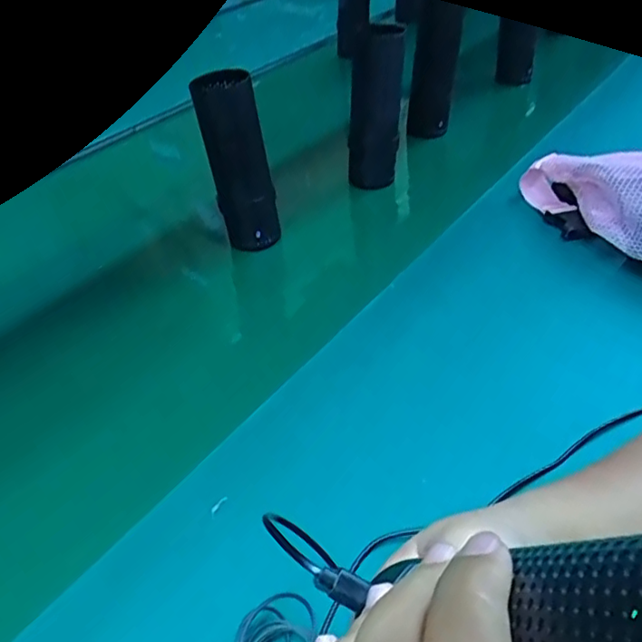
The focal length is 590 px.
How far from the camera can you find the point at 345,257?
28.17 inches

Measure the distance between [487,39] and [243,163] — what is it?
0.548m

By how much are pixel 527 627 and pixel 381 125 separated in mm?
586

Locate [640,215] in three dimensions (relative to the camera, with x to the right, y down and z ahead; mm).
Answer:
(273, -90, 500)

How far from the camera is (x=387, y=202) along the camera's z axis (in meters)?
0.705

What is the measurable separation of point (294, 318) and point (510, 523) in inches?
17.83

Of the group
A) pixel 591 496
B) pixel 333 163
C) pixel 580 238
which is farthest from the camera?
pixel 333 163

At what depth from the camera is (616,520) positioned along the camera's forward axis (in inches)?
11.36

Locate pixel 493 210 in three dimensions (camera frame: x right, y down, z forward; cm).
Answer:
(17.4, -11.1, 58.9)

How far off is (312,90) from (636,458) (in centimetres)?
88.6

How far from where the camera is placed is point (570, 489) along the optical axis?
0.306 m

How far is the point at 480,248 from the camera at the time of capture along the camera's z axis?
0.562m

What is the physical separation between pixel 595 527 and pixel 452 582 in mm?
204

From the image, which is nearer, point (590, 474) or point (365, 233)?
point (590, 474)

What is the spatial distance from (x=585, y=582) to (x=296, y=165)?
24.73 inches

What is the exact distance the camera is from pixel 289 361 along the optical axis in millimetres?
722

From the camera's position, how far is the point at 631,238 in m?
0.514

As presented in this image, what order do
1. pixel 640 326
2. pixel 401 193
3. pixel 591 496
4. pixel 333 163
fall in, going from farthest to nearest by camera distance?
1. pixel 401 193
2. pixel 333 163
3. pixel 640 326
4. pixel 591 496

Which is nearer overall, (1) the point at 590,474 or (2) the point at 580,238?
(1) the point at 590,474

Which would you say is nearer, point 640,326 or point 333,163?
point 640,326

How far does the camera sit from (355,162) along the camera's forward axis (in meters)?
0.658

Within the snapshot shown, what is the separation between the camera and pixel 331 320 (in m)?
0.718

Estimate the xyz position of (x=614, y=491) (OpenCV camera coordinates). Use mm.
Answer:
(151, 88, 302)
